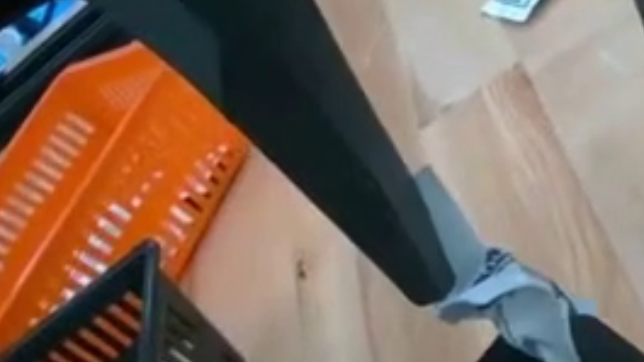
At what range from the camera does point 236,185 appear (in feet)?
1.17

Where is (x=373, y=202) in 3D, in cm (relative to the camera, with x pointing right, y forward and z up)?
(0.7, 11.1, -0.3)

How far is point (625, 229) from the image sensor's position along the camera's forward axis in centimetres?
19.5

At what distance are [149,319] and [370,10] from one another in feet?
0.66

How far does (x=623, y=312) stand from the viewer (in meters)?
0.18

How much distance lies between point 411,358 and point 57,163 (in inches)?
9.75

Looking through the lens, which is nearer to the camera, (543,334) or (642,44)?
(543,334)

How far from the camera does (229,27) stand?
10.7cm

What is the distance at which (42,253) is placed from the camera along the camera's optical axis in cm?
29.4

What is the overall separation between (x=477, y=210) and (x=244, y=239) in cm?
11.6

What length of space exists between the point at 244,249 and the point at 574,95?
0.480ft

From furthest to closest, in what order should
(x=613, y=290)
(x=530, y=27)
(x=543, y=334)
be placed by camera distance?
(x=530, y=27) → (x=613, y=290) → (x=543, y=334)

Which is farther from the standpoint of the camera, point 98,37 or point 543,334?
point 98,37

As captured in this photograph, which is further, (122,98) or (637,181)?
(122,98)

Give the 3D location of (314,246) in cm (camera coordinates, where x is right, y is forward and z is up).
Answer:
(-0.2, 28.9, -2.4)

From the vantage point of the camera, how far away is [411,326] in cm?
23.0

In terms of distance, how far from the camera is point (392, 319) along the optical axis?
23.9cm

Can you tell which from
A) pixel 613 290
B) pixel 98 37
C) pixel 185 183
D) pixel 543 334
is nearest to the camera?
pixel 543 334

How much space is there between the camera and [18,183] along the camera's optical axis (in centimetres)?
40.2

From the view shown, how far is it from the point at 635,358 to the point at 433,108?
21.2cm

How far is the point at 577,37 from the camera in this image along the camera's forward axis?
0.26 m

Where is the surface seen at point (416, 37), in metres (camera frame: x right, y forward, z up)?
(0.040, 0.329, 0.059)

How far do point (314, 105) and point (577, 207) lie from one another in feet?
0.41
